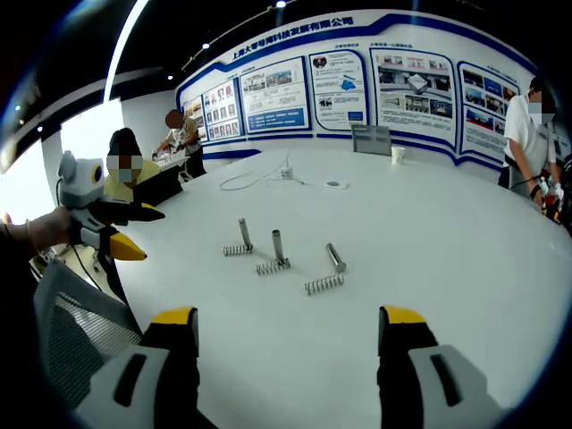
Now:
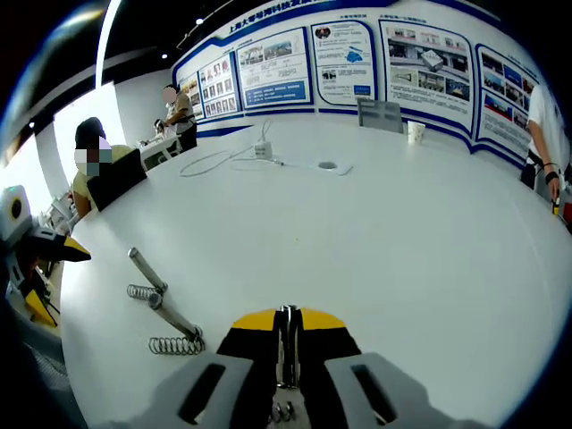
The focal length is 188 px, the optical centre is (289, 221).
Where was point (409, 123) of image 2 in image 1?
[393, 148]
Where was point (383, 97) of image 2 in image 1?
[374, 122]
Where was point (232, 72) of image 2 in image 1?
[236, 98]
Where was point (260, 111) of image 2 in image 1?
[262, 136]
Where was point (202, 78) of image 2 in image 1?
[206, 101]
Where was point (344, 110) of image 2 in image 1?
[339, 135]
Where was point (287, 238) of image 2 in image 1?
[319, 220]
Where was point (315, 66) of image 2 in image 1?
[313, 94]
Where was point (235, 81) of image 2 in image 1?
[238, 107]
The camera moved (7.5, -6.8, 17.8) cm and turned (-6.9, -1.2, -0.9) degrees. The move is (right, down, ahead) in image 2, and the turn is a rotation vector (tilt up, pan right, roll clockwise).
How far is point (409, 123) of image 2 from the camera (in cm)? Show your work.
Match in image 1: (393, 148)
Lens distortion: too large to triangulate
Depth by eye ≈ 51.2 cm
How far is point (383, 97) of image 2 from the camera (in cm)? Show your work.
Match in image 1: (374, 122)
Lens distortion: too large to triangulate
Depth by eye ≈ 141.5 cm
